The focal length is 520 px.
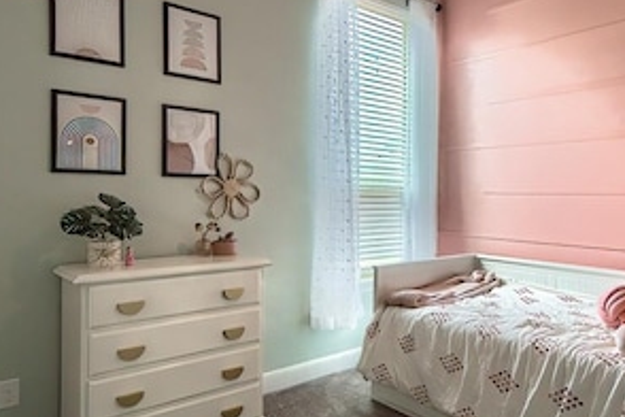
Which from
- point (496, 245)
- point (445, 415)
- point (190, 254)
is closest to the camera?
point (445, 415)

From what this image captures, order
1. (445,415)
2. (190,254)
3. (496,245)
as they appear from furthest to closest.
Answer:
(496,245), (190,254), (445,415)

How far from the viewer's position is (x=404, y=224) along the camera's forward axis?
3819mm

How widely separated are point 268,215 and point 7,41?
4.78 ft

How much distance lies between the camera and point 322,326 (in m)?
3.31

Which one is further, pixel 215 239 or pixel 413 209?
pixel 413 209

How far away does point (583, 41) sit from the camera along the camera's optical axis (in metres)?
2.96

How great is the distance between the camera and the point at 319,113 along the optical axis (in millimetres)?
3300

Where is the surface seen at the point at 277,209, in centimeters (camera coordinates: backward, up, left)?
(-322, 0, 17)

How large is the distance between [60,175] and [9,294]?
1.76 ft

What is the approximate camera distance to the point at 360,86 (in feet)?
11.5

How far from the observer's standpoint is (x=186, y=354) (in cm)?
247

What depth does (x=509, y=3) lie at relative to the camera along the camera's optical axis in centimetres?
341

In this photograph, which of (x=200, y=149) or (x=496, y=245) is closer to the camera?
(x=200, y=149)

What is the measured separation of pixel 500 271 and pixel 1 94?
2918 millimetres

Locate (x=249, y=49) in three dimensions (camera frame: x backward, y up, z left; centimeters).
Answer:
(-310, 92, 32)

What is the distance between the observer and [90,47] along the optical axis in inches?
104

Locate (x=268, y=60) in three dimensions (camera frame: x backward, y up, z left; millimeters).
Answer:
(-3153, 875, 216)

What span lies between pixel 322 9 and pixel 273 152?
958 mm

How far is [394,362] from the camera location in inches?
107

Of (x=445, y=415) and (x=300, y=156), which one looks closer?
(x=445, y=415)

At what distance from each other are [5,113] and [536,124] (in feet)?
9.43

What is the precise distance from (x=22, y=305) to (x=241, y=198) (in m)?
1.09
